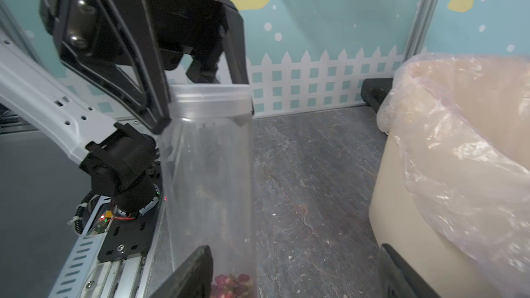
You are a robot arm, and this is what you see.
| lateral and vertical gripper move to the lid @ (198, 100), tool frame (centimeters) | left 5.2, up 5.3 |
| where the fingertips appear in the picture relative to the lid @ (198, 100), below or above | below |
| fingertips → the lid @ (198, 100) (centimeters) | 8.8 |
